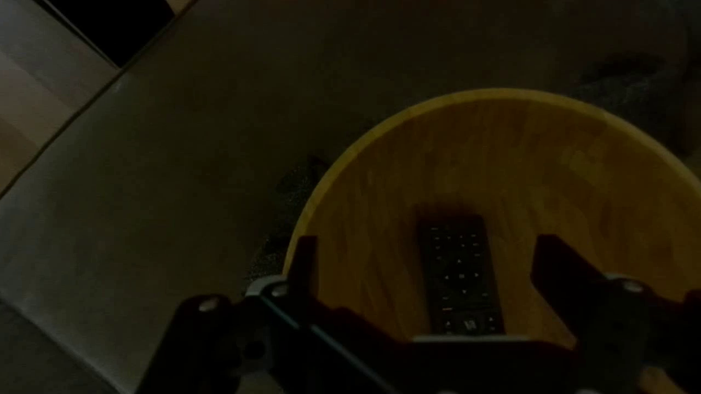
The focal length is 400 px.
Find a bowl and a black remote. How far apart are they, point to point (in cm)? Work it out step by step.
Bowl: at (493, 94), depth ≈ 24.9 cm
Black remote: at (460, 273), depth ≈ 32.5 cm
Difference across the image ≈ 12.5 cm
Depth difference = 32.5 - 24.9 = 7.6 cm
Total distance = √(difference across the image² + depth difference²) = √(12.5² + 7.6²) = 14.6 cm
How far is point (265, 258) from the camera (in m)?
0.336
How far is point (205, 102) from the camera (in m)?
0.457
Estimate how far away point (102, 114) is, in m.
0.454
